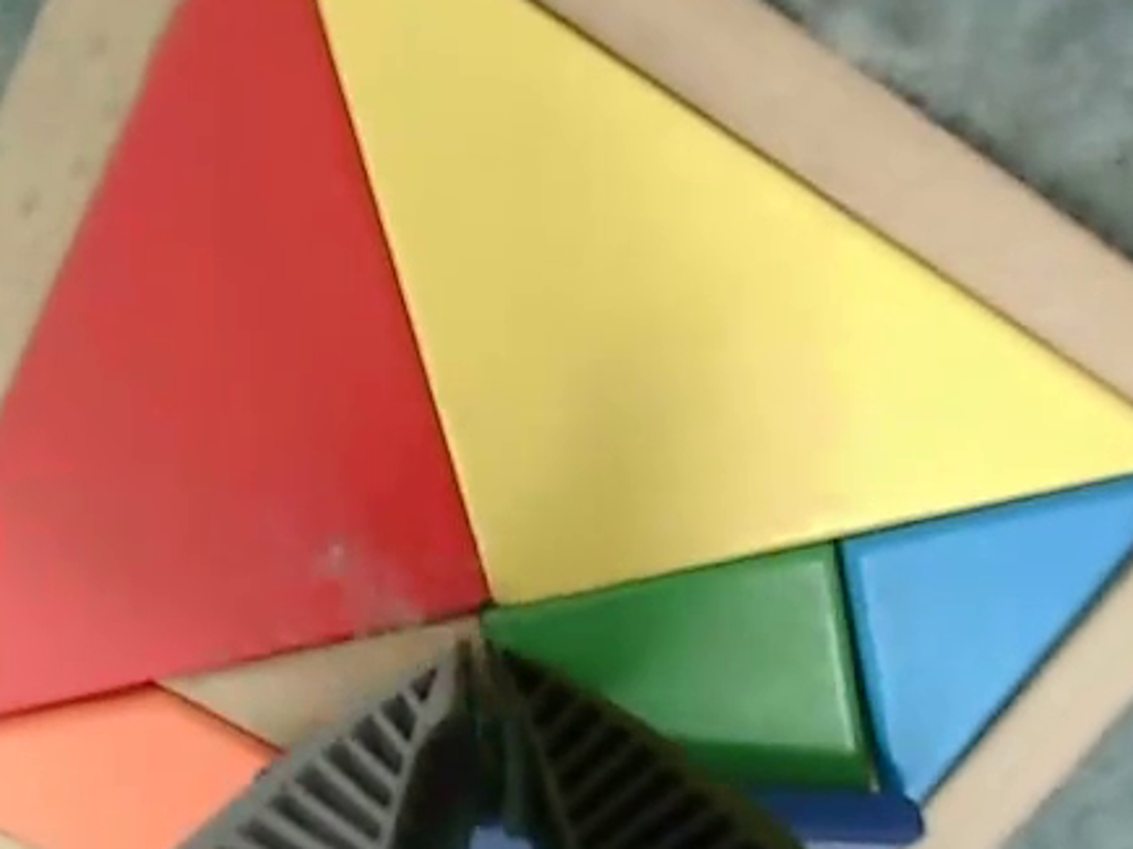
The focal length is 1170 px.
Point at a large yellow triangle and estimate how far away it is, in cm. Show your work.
Position in the image: (688, 365)
Endpoints: (485, 562), (756, 157)
Span in pixels = sqrt((756 - 485)^2 + (562 - 157)^2) = 487 px
Actual span ≈ 4.5 cm
Depth = focal length * actual span / span in pixels = 1170 * 4.5 / 487 = 10.8 cm
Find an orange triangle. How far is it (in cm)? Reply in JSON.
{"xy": [102, 782], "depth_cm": 12.6}
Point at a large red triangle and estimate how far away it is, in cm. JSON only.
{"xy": [214, 480], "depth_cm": 11.2}
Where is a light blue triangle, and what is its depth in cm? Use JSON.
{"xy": [959, 600], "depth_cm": 11.7}
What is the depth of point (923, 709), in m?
0.12
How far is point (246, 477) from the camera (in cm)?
11.2
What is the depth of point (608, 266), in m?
0.10
